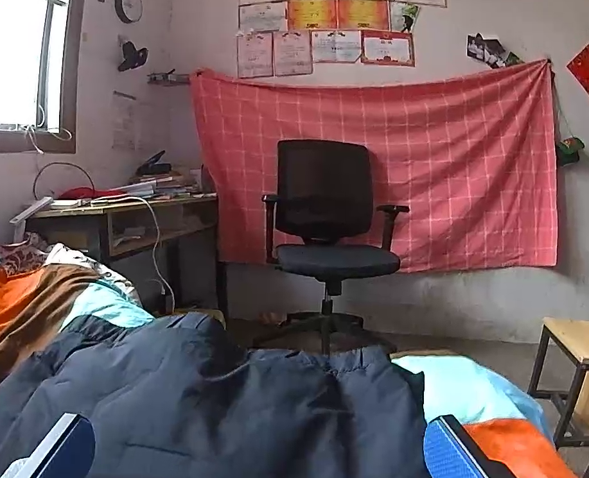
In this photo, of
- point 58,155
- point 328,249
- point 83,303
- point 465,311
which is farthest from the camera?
point 465,311

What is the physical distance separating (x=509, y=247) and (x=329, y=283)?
99.4 centimetres

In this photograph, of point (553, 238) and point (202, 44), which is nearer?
point (553, 238)

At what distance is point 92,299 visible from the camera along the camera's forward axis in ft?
2.255

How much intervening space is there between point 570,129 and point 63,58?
92.50 inches

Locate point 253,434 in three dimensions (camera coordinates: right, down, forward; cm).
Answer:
(-3.2, 15.8, 29.2)

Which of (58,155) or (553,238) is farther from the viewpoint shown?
(553,238)

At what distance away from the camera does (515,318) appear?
182.8 cm

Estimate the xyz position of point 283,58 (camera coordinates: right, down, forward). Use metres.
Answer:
(-0.037, -0.948, 1.908)

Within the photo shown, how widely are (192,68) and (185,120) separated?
318 mm

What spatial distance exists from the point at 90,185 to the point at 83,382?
1.312 metres

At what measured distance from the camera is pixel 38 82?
1195 mm

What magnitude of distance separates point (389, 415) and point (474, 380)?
0.298m

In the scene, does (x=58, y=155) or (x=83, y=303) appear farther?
(x=58, y=155)

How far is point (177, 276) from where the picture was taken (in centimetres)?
211.5

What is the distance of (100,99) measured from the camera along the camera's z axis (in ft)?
4.806

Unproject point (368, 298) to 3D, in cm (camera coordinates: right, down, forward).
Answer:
(37.5, 29.1, 196.2)

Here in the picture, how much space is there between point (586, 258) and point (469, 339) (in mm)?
817

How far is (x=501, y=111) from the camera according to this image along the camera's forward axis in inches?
67.60

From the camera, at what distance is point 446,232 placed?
1828 mm

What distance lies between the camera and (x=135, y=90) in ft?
5.627

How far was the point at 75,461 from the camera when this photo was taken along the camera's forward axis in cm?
8.3

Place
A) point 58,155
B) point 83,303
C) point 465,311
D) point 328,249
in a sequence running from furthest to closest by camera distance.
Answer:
point 465,311 > point 328,249 > point 58,155 > point 83,303
